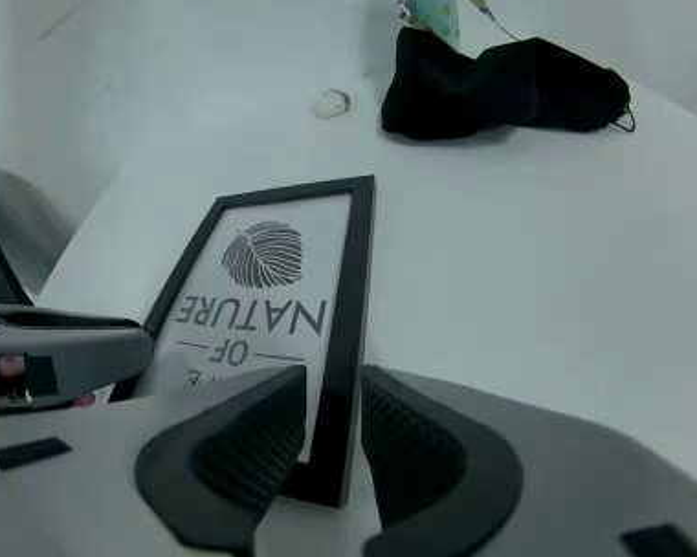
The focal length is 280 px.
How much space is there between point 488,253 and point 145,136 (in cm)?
59.0

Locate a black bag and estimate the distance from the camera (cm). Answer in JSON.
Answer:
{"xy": [503, 88], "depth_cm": 18.8}

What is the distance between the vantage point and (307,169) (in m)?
0.263

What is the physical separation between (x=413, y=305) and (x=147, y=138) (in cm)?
56.4

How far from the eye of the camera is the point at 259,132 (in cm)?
34.7

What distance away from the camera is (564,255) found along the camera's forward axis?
0.150 metres

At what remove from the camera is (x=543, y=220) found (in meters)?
0.167

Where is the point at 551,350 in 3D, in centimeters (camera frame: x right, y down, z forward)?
(10.3, 4.0, 12.6)

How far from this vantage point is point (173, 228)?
258mm

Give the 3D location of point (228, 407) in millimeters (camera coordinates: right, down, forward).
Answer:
(-35, 40, 77)

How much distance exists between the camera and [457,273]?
16.3cm

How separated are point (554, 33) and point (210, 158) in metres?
0.705

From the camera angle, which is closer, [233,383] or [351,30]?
[233,383]

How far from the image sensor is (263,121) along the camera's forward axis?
1.215 ft

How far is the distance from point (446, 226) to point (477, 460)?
155mm

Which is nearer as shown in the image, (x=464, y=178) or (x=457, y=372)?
(x=457, y=372)

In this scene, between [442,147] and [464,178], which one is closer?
[464,178]

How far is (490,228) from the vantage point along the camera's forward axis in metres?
0.174
